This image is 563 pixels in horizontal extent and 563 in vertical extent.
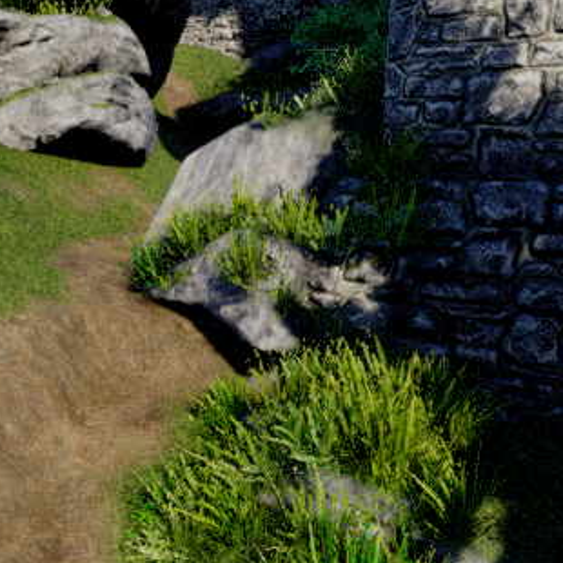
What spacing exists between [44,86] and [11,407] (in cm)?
803

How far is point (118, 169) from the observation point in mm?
12906

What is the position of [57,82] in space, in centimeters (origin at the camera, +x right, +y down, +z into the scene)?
(-443, -388, 1144)

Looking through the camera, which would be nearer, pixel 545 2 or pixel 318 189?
pixel 545 2

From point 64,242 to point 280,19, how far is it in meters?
16.3

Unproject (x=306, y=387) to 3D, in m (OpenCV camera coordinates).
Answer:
(0.22, 1.00, 5.42)

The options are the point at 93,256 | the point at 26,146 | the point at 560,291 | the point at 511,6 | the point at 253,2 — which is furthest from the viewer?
the point at 253,2

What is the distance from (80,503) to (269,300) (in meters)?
3.01

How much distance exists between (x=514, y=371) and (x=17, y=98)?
10.4m

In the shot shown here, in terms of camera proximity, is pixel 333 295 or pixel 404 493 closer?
pixel 404 493

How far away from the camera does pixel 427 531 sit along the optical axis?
4516 millimetres

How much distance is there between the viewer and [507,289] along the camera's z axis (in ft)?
20.9

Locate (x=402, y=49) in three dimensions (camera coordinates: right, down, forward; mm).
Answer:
(1466, -2831, 7334)

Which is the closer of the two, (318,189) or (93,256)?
(318,189)

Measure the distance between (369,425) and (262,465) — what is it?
1.13 m

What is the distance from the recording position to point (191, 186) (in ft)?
29.6

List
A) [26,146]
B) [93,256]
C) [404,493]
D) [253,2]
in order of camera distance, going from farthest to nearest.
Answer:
[253,2] > [26,146] > [93,256] > [404,493]

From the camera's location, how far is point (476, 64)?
22.5 ft

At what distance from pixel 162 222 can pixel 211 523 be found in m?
4.97

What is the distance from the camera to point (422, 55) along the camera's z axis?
714cm

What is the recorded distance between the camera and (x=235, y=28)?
23122 millimetres

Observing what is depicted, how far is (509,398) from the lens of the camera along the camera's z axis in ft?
20.7

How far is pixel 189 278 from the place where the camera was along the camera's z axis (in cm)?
769
